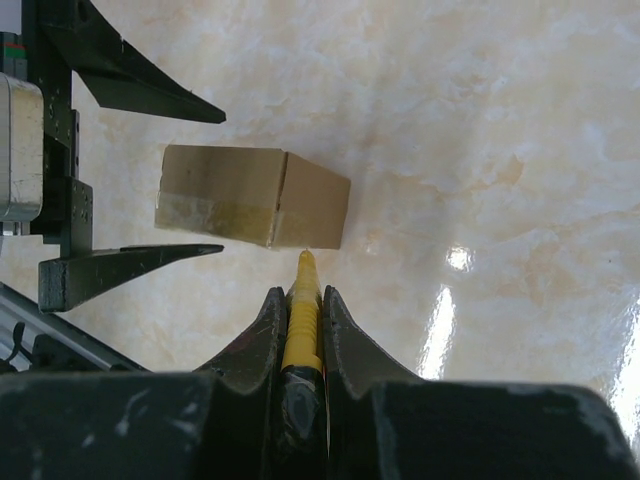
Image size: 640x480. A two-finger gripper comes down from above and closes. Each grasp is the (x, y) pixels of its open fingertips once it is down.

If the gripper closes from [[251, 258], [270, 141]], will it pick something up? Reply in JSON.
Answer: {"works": true}

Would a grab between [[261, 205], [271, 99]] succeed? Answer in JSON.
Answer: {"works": false, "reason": "finger_hits_object"}

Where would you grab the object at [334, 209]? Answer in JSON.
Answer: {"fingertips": [[233, 253], [249, 142]]}

